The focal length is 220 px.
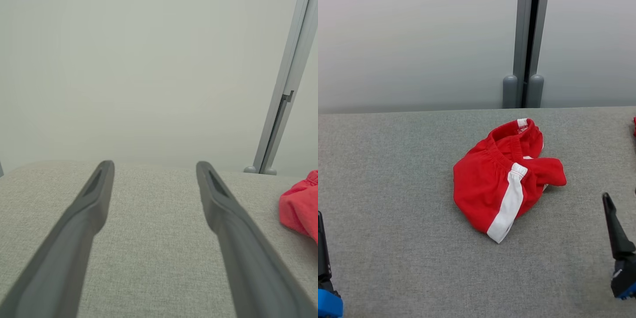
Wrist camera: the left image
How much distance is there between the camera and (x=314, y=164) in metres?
0.714

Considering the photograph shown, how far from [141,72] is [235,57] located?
0.274 m

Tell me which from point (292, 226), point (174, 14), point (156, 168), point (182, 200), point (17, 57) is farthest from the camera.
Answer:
point (17, 57)

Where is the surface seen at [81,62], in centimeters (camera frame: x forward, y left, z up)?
(64.4, 23.3, 29.4)

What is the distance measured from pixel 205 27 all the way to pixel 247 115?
0.938ft

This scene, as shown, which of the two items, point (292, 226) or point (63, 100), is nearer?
point (292, 226)

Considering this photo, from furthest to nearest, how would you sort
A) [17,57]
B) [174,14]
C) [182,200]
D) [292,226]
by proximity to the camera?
[17,57]
[174,14]
[182,200]
[292,226]

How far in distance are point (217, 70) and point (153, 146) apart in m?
0.315

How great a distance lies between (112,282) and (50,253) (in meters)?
0.187

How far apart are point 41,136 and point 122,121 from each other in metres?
0.310

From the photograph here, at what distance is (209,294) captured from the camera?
21.1 cm

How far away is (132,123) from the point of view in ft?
2.347

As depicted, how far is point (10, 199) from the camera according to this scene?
1.116ft

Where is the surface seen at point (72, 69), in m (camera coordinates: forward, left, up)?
(0.656, 0.267, 0.276)

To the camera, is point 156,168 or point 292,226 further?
point 156,168

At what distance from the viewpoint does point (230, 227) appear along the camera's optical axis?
2.75 inches

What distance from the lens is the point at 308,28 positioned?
0.546 m

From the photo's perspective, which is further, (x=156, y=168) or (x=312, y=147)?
(x=312, y=147)

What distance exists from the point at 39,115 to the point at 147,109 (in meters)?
0.378

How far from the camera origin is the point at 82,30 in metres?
0.604

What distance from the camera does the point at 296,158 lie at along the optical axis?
71.5cm

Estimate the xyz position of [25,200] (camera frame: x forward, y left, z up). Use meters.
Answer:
(0.339, 0.209, -0.065)

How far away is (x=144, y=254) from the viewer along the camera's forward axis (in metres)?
0.250
